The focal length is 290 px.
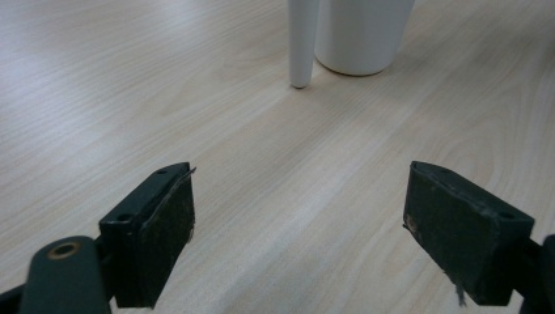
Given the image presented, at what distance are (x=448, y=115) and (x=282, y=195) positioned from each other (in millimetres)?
140

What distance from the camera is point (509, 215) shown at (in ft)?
0.206

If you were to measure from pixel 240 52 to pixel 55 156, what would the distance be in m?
0.167

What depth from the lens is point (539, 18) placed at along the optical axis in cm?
30.8

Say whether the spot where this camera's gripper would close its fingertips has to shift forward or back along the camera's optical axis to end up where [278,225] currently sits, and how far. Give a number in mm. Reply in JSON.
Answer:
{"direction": "forward", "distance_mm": 37}

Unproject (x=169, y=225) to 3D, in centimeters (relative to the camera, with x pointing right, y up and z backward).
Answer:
(-3.0, -1.9, -7.8)

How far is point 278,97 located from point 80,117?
5.78 inches

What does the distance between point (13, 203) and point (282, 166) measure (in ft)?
0.507

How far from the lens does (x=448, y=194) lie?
7.6 cm

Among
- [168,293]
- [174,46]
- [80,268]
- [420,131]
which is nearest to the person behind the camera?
[80,268]

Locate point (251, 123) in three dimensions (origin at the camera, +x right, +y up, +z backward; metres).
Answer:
(-0.018, 0.024, -0.202)

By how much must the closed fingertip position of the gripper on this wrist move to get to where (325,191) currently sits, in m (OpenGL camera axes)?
(0.018, -0.012, -0.051)

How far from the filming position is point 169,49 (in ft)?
0.889

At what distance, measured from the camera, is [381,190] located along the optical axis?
0.540ft

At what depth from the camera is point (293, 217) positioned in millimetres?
154

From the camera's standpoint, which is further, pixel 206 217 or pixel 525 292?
pixel 206 217

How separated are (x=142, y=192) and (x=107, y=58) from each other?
0.244 meters

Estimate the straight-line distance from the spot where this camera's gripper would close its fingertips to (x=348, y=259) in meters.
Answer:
0.055

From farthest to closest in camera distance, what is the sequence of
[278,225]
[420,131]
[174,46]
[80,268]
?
[174,46]
[420,131]
[278,225]
[80,268]

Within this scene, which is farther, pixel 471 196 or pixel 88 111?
pixel 88 111

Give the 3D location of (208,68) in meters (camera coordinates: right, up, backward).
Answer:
(-0.060, 0.078, -0.249)

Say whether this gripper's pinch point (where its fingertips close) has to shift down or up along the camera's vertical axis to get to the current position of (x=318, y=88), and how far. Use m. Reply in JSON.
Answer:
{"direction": "up", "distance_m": 0.063}

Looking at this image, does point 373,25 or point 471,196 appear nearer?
point 471,196

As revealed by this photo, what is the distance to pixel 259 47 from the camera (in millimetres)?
271

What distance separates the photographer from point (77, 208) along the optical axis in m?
0.157

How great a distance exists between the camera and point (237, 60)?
25.7 centimetres

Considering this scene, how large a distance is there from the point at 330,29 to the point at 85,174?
0.193 meters
